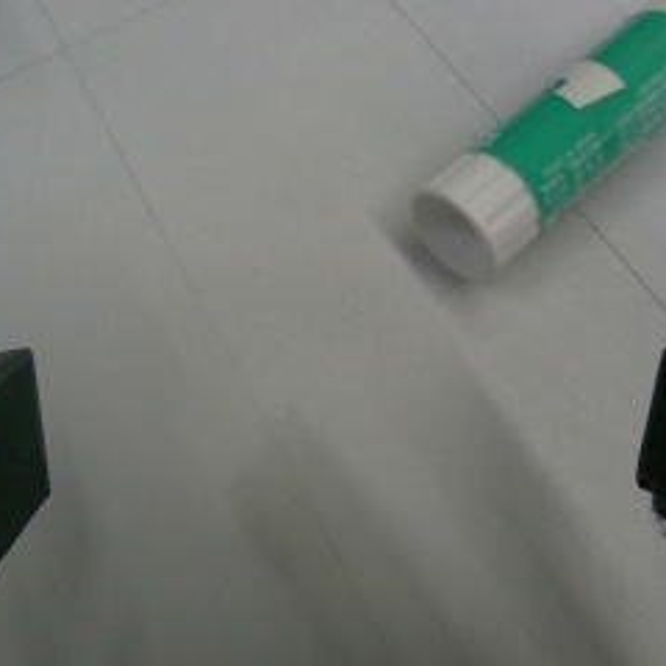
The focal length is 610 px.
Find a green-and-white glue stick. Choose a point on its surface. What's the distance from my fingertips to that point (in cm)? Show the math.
Where the fingertips would meet: pixel (332, 367), depth ≈ 11.2 cm
Green-and-white glue stick: pixel (495, 198), depth ≈ 12.5 cm
Ahead = object depth - fingertip depth = 12.5 - 11.2 = 1.3 cm
Right of the fingertips ≈ 3.5 cm
Down from the fingertips ≈ -3.4 cm
Total distance = sqrt(ahead^2 + right^2 + down^2) = sqrt(1.3^2 + 3.5^2 + (-3.4)^2) = 5.0 cm
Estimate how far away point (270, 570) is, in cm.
12.6
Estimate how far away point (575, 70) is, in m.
0.137
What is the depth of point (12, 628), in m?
0.127
